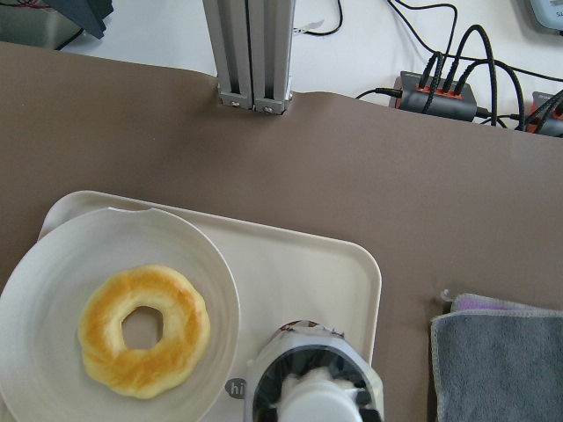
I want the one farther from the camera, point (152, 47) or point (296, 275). Point (152, 47)
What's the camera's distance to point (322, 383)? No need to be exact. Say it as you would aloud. Seventeen centimetres
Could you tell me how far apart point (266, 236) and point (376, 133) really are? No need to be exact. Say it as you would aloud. Fifteen centimetres
